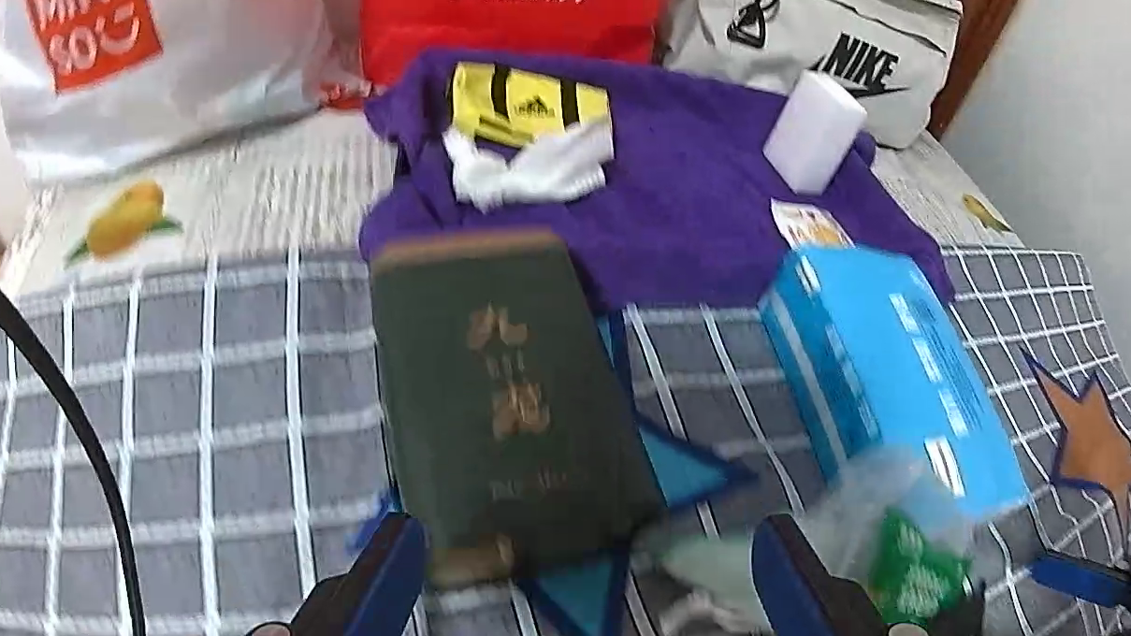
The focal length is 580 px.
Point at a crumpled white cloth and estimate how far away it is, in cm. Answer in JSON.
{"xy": [533, 170], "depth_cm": 29.7}
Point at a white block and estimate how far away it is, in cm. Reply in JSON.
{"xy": [819, 133], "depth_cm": 35.9}
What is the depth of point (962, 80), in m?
0.606
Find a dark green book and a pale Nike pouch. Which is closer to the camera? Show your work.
Dark green book: at (505, 390), depth ≈ 18.2 cm
Pale Nike pouch: at (823, 25), depth ≈ 38.9 cm
Comparison: 18.2 < 38.9
Closer to the camera: dark green book
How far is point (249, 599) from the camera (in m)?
0.177
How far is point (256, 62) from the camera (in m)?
0.278
